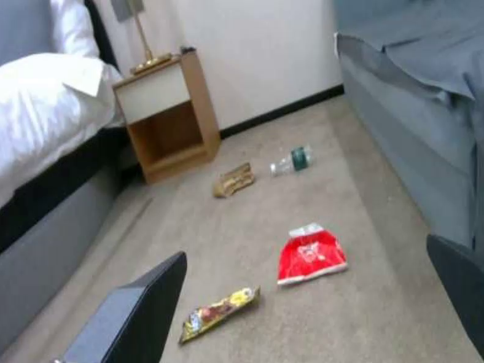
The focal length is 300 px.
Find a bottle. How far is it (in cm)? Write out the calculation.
Pixel: (301, 157)
Opposite edges: (270, 170), (312, 153)
Apparent span = √((312 − 270)² + (170 − 153)²) = 45 px
True span ≈ 17.6 cm
Depth = focal length × true span / apparent span = 300 × 17.6 / 45 = 117.3 cm
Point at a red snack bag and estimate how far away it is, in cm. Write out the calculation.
Pixel: (313, 253)
Opposite edges: (280, 259), (339, 244)
Apparent span = √((339 − 280)² + (259 − 244)²) = 61 px
True span ≈ 14.5 cm
Depth = focal length × true span / apparent span = 300 × 14.5 / 61 = 71.3 cm
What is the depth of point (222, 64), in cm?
183.5
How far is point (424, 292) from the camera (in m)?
0.59
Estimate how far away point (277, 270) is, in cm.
78.9
